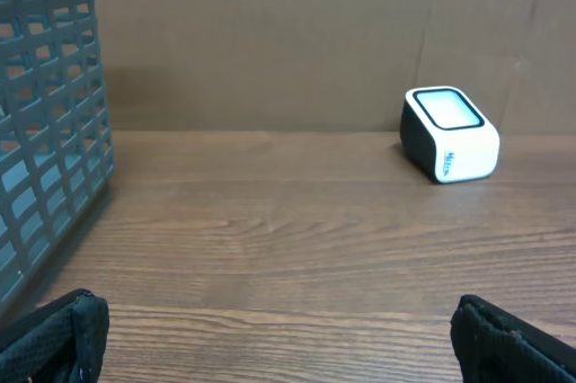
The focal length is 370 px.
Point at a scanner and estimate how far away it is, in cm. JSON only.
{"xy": [450, 134], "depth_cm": 44.4}
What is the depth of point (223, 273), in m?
0.336
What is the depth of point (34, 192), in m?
0.277
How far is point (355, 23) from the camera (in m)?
0.531
